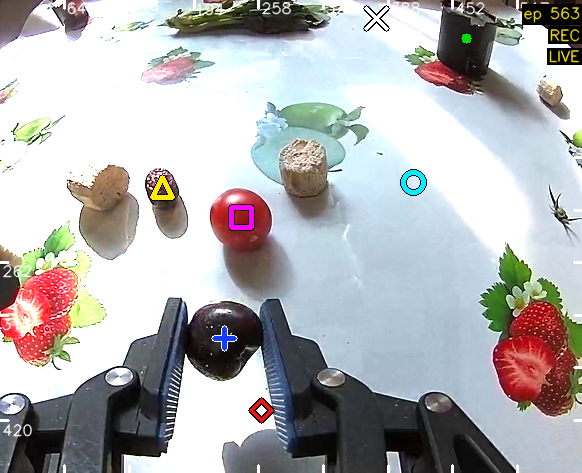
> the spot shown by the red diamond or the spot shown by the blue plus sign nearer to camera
The spot shown by the blue plus sign.
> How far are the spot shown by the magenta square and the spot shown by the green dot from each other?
Around 0.273 m.
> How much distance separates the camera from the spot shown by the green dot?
Around 0.265 m.
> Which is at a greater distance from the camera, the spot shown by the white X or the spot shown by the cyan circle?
The spot shown by the white X.
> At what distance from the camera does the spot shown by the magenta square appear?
Around 0.167 m.
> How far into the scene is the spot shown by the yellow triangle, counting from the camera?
Around 0.189 m.
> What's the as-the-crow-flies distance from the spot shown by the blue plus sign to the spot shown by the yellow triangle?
Around 0.115 m.
